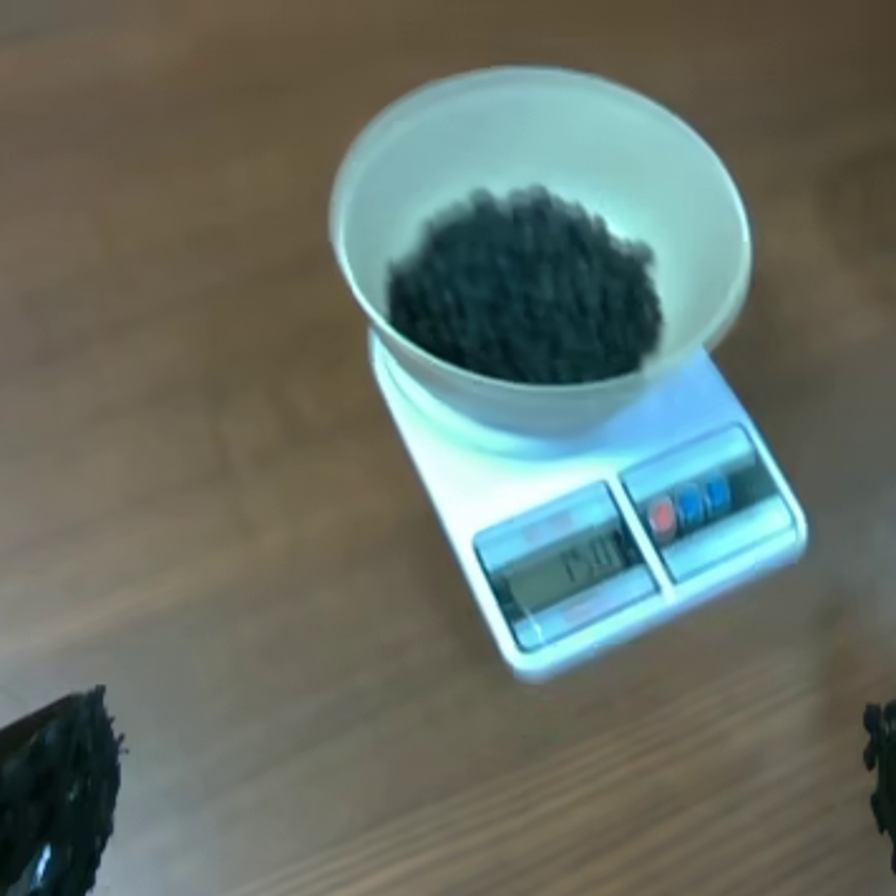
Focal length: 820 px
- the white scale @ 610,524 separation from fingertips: 26.9 cm
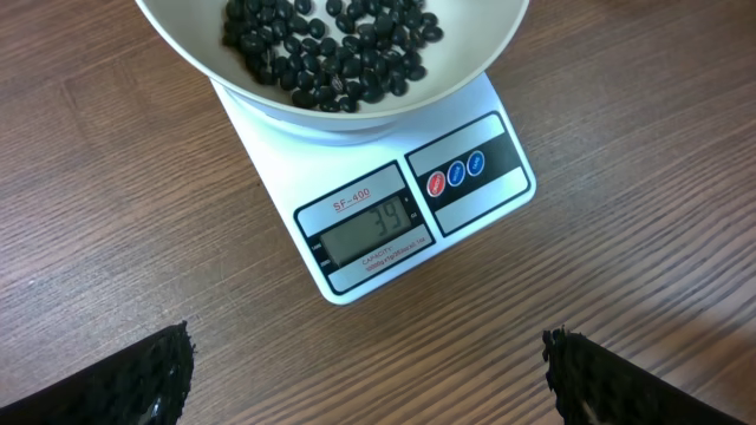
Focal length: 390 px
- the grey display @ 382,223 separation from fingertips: 13.3 cm
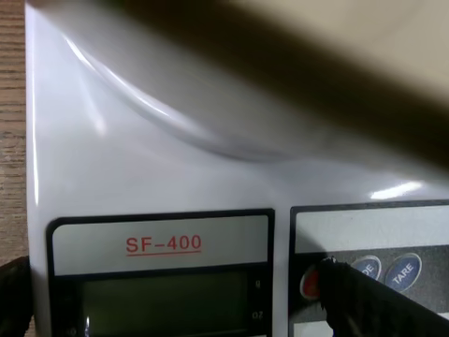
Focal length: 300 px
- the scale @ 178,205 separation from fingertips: 2.4 cm
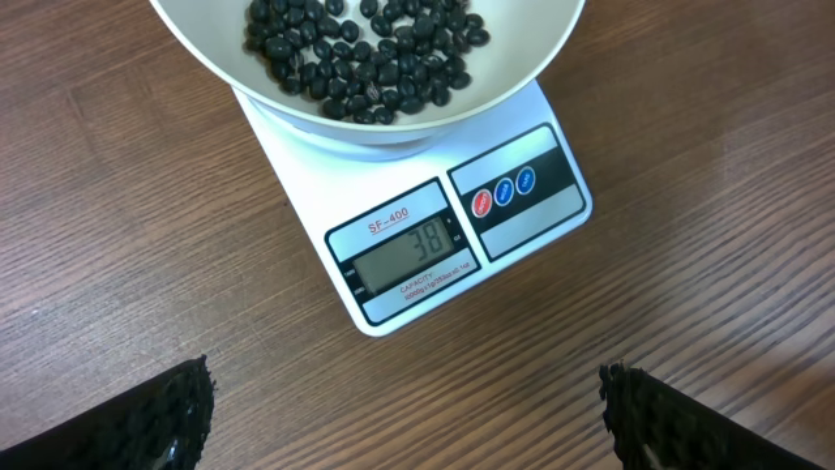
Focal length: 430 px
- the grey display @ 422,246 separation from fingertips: 13.3 cm
